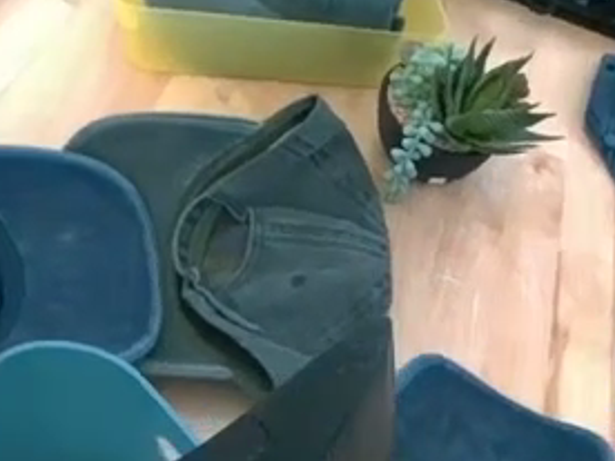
Looking at this photo, what's the depth of pixel (457,203)?
[A] 15.4 centimetres
[B] 55.8 centimetres
[C] 29.3 centimetres
[D] 106.3 centimetres
B
Would pixel (279,170) be more than 120 centimetres from the camera in this shot?
[A] Yes
[B] No
B
how far apart pixel (609,177) and pixel (279,170)
[A] 11.8 centimetres
[B] 30.8 centimetres
[C] 19.0 centimetres
[D] 49.7 centimetres
B
Estimate the distance between the camera and pixel (306,119).
[A] 46.3 centimetres
[B] 27.0 centimetres
[C] 79.3 centimetres
A
Need the camera-distance difference: pixel (399,446) minus pixel (154,401).
[A] 10.4 centimetres
[B] 5.3 centimetres
A
